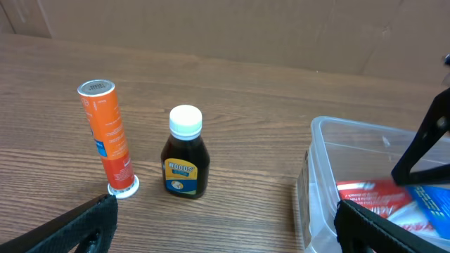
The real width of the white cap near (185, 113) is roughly 2.9 centimetres.
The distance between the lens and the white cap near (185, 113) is 20.8 centimetres.
